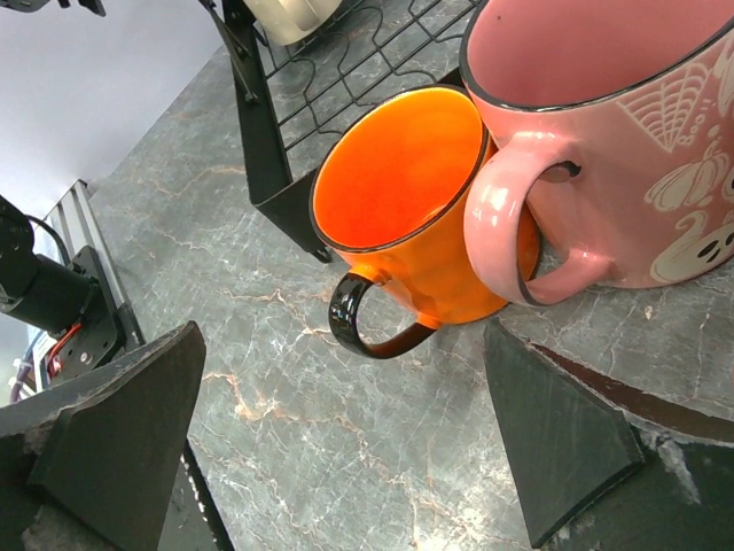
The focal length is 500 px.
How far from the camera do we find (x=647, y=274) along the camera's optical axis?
202 millimetres

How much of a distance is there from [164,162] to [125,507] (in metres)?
0.542

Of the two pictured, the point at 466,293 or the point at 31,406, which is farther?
the point at 466,293

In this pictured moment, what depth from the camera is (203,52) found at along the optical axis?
72.5 centimetres

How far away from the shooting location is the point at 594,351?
0.218 meters

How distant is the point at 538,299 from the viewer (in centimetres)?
16.9

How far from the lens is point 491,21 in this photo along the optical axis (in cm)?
18.1

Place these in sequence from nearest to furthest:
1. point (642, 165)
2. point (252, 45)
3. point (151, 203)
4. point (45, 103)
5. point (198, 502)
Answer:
1. point (642, 165)
2. point (198, 502)
3. point (252, 45)
4. point (151, 203)
5. point (45, 103)

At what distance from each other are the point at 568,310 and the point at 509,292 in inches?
3.52

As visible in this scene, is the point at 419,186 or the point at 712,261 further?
the point at 419,186

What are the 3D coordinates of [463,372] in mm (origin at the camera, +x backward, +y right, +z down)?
(-245, 47, 48)

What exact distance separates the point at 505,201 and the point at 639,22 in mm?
101

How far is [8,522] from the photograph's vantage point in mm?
63

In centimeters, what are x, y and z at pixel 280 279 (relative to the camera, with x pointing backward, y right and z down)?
(-35.5, -6.2, 0.3)

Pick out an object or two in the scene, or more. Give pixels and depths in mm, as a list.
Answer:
- orange cup (401, 184): 265 mm
- pink cup (622, 150): 147 mm

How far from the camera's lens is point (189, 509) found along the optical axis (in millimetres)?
294

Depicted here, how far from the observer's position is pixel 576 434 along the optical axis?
90 mm

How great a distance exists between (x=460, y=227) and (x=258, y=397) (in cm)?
18.3
